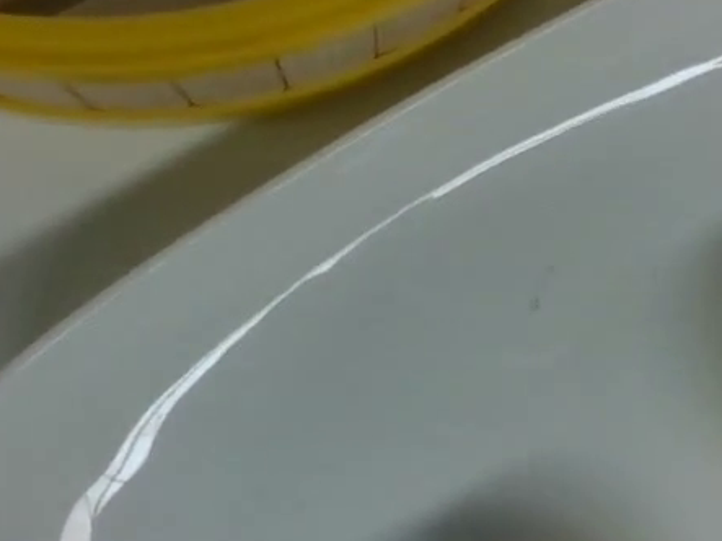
point (175, 258) observed depth (mm) ... 272
point (338, 339) camera distance (mm) ... 287
camera range to point (137, 175) (mm) ... 295
depth to point (310, 266) (mm) ... 283
point (279, 341) range from camera (mm) ... 286
point (310, 266) ↔ point (685, 444) distance (mm) ... 82
point (685, 444) camera distance (mm) ... 287
